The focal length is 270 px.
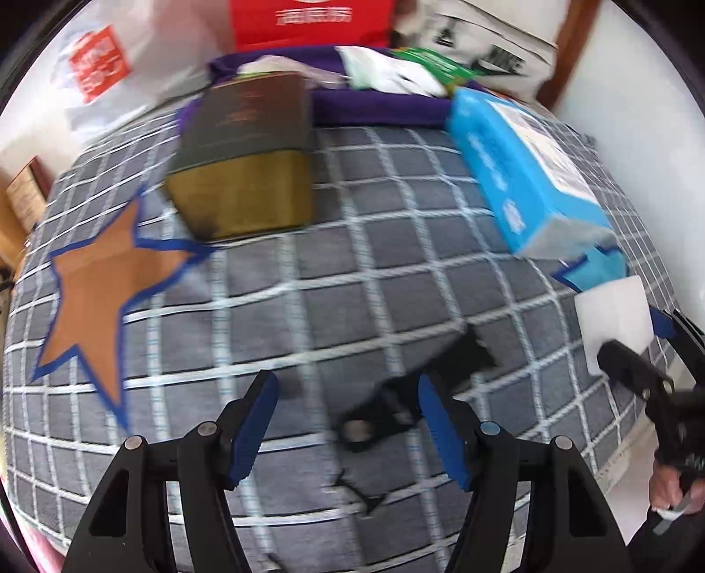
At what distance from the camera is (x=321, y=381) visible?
0.126 metres

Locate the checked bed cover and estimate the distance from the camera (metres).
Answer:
(353,263), 0.153 metres

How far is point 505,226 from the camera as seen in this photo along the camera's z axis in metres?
0.170

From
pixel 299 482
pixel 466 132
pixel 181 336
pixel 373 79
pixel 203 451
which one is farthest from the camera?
pixel 373 79

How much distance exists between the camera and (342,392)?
12.5 centimetres

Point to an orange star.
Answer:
(97, 299)

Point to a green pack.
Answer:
[435, 61]

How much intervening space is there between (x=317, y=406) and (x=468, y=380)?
0.080 meters

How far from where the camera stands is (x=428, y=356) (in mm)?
136

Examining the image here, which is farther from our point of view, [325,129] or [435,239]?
[325,129]

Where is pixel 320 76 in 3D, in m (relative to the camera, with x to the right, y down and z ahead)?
(-0.031, -0.254, 0.217)

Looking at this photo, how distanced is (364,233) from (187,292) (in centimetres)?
11.2

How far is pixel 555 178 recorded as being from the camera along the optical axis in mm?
128

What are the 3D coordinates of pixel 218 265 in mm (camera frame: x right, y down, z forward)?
(-77, -25, 147)

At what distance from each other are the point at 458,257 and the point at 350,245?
0.069 meters

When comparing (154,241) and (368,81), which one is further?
(368,81)

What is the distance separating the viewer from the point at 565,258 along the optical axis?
0.559 feet

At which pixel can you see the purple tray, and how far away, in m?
(378, 110), 0.193 m

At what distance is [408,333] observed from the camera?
140 millimetres

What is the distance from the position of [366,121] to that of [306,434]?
0.812 ft

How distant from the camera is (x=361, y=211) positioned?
16.8 cm
